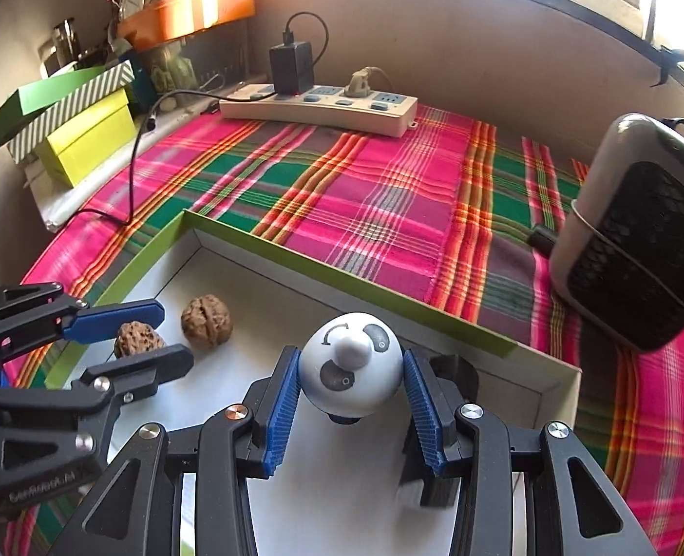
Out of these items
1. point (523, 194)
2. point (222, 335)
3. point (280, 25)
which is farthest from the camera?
point (280, 25)

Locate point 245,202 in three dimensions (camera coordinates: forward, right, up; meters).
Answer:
(0.225, -0.076, 0.059)

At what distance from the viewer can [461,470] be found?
0.208ft

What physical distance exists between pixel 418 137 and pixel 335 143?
0.292ft

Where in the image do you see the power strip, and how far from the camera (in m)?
(317, 109), 0.292 m

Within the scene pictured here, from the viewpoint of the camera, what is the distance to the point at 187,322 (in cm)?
13.6

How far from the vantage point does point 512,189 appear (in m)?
0.232

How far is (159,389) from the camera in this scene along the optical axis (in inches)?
5.34

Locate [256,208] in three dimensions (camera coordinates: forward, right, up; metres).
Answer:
(0.219, -0.065, 0.053)

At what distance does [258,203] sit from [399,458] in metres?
0.196

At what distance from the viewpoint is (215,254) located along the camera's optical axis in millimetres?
191

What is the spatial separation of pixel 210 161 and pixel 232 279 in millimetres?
169

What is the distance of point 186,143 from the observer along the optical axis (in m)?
0.310

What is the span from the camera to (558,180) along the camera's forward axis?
247 millimetres

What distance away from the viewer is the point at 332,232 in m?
0.200

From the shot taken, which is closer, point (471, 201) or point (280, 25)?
point (471, 201)

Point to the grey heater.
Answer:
[645,240]

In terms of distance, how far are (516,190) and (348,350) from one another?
0.746 feet
